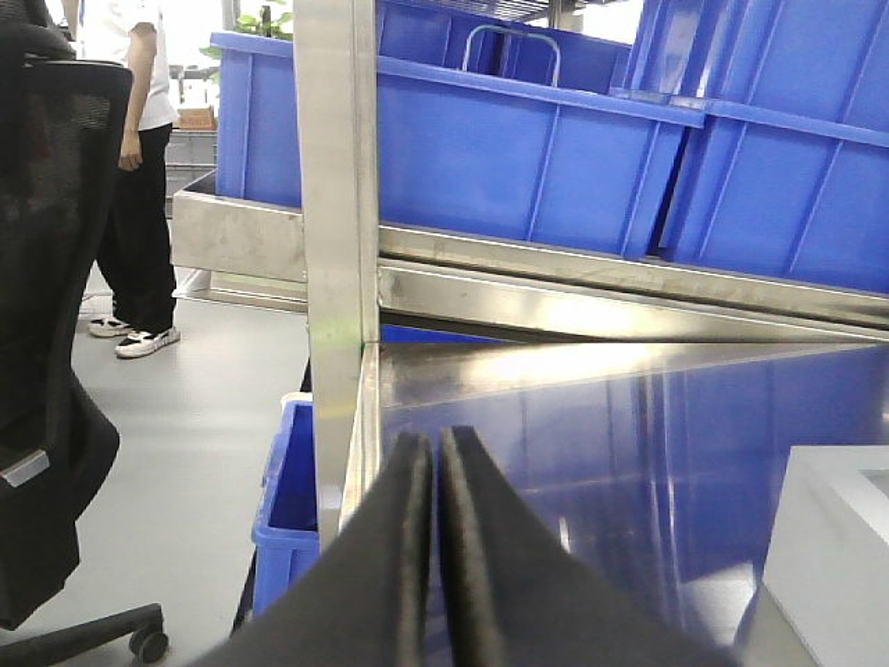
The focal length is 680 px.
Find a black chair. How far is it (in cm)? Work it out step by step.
Location: (56, 349)
Endpoints: (65, 43), (65, 578)
Span in pixels = 578 - 43 = 535 px
Physical span ~ 66.2 cm
Distance from the camera = focal length * physical span / span in pixels = 680 * 66.2 / 535 = 84.1 cm
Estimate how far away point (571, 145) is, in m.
0.671
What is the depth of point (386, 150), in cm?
66.2
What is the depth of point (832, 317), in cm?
69.9
